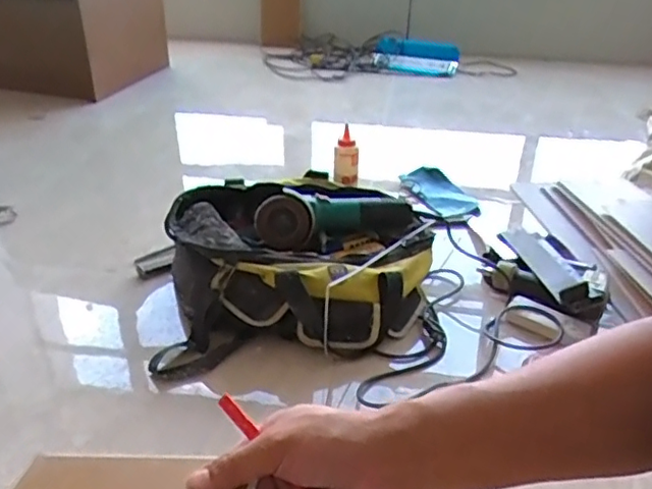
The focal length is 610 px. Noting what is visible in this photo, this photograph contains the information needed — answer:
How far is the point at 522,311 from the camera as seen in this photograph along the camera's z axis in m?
1.01

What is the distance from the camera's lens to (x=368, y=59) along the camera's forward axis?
2.11m

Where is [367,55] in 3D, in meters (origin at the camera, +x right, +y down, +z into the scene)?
(0.145, -0.665, 2.128)

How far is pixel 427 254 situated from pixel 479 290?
15.3 centimetres

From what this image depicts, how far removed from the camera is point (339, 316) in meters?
0.93

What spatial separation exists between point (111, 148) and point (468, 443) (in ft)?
4.50

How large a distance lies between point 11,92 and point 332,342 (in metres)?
1.62

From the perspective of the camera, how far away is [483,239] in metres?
1.25

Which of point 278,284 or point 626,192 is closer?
point 278,284

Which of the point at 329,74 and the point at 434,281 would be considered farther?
the point at 329,74

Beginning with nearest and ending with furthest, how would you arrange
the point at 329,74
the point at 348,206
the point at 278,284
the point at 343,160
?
the point at 278,284
the point at 348,206
the point at 343,160
the point at 329,74

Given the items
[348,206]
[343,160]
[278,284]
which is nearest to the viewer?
[278,284]

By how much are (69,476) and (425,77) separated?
2.00 m

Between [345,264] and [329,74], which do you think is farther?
[329,74]

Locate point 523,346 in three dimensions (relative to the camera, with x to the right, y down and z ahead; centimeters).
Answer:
(31.2, 16.2, 95.9)

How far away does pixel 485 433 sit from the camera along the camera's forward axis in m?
0.38

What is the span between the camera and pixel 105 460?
44.3 cm

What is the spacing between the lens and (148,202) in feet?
4.75

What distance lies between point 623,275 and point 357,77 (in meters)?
1.28

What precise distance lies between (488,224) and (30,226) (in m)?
1.01

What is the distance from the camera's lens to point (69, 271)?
114.7 centimetres

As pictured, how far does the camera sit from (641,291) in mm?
1053

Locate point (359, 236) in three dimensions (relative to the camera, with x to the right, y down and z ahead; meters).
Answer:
(0.059, -0.014, 1.084)
